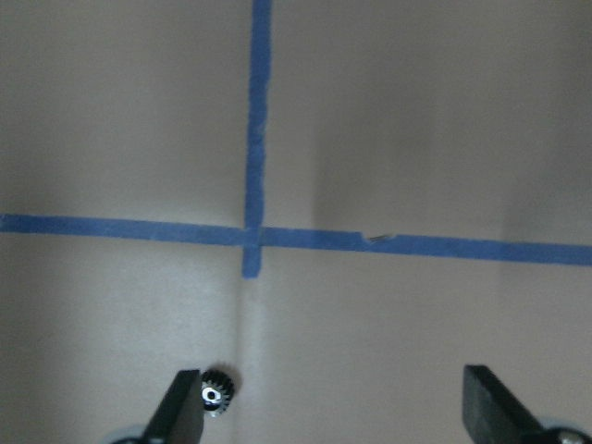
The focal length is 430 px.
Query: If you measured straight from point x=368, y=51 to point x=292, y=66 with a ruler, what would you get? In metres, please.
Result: 0.035
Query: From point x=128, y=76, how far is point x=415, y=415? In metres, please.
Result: 0.228
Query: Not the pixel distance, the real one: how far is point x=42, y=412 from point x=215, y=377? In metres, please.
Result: 0.111
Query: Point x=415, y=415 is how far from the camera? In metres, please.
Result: 0.229
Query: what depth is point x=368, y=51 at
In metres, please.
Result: 0.196
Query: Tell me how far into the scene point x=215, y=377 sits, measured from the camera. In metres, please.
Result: 0.233
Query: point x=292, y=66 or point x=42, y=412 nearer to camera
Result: point x=292, y=66
